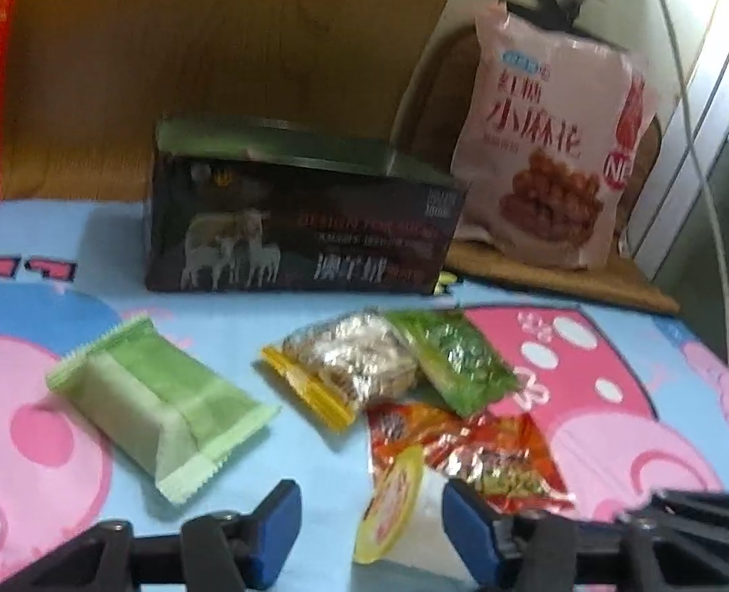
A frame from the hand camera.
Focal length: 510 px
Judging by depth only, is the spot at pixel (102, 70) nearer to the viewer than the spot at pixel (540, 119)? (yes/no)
Yes.
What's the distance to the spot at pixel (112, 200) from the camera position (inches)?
15.0 in.
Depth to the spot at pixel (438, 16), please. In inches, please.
15.6 in.
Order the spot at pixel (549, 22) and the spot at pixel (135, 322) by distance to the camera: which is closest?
The spot at pixel (135, 322).
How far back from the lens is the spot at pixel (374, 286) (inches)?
13.3 in.
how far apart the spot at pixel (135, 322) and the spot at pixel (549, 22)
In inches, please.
19.0 in.
